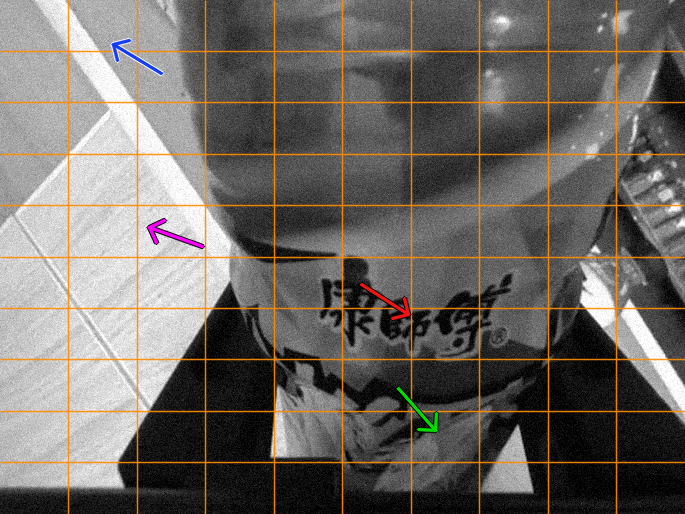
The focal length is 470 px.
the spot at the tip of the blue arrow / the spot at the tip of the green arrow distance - 32.7 centimeters
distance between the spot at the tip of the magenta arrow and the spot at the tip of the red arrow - 28.6 centimeters
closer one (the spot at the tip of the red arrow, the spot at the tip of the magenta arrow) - The spot at the tip of the red arrow
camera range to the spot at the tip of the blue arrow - 30.8 centimeters
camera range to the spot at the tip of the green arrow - 7.9 centimeters
